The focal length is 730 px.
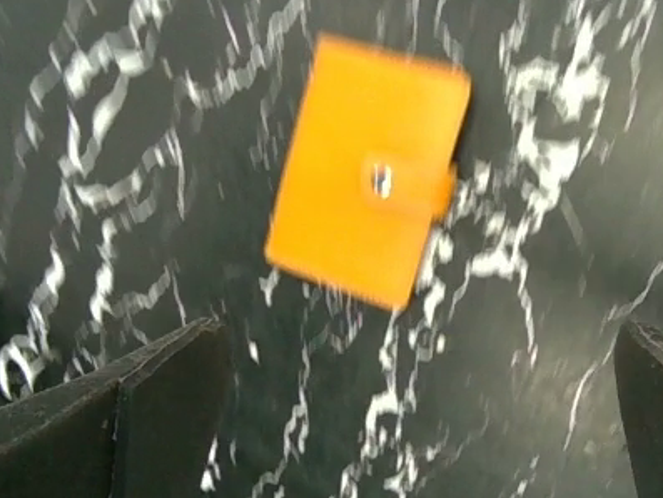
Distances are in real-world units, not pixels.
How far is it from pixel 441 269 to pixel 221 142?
0.431ft

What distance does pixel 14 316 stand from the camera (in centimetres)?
44.3

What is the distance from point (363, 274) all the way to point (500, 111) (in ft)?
0.310

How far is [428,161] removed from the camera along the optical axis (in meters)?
0.309

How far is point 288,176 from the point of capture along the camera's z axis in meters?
0.341

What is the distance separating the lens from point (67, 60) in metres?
0.419

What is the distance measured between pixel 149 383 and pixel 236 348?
0.873 feet

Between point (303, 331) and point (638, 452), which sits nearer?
point (638, 452)

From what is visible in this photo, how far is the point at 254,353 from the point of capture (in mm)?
373

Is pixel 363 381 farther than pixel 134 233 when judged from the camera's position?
No

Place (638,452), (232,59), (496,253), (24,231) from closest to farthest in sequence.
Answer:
(638,452), (496,253), (232,59), (24,231)

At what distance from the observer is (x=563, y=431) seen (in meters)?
0.304

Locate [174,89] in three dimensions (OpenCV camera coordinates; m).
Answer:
(-0.078, -0.082, 0.389)

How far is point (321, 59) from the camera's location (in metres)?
0.333

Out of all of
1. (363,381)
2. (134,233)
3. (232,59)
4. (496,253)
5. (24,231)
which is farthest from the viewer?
(24,231)

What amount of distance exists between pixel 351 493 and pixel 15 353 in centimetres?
21.6

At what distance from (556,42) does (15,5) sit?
304mm

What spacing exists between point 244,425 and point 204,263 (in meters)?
0.084

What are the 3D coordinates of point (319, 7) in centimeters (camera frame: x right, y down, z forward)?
(-0.5, -11.5, 35.1)

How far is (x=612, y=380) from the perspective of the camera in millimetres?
294

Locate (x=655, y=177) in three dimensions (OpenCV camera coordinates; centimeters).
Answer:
(13.4, -3.0, 28.3)

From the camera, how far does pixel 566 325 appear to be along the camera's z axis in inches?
11.90

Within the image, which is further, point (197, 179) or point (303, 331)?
point (197, 179)
